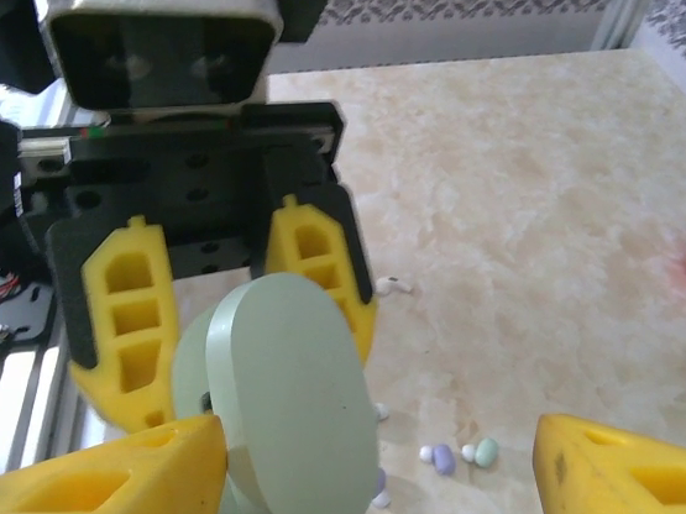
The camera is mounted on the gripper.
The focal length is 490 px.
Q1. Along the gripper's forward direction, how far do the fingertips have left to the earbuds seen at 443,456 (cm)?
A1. About 18.5 centimetres.

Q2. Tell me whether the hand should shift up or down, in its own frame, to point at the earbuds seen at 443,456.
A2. Down.

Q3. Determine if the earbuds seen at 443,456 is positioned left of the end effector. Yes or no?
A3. No.

